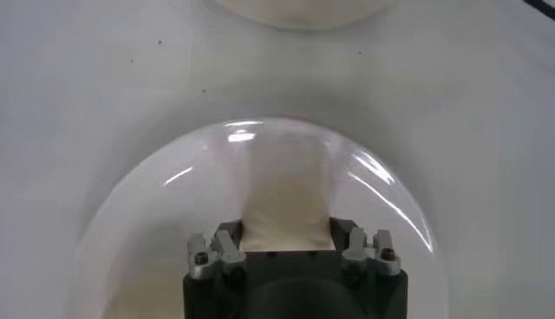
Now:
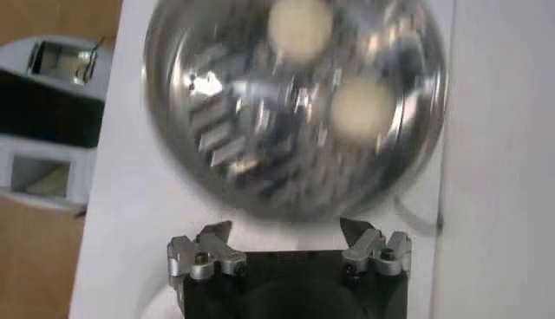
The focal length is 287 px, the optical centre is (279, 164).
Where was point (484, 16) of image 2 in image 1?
out of view
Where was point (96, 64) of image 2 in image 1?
out of view
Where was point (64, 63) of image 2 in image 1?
out of view
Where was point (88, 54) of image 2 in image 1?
out of view
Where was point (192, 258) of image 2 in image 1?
on the gripper
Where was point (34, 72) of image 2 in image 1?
out of view
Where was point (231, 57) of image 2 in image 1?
out of view
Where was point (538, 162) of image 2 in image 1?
out of view
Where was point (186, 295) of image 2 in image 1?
on the gripper
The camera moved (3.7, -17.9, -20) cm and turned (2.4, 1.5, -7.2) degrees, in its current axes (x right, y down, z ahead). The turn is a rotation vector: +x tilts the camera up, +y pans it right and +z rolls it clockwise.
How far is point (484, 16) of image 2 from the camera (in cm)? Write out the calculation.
Same point in image 1: out of view, so can't triangulate
Depth ≈ 53.8 cm
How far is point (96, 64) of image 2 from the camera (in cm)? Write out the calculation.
Same point in image 1: out of view, so can't triangulate
Depth ≈ 96.8 cm
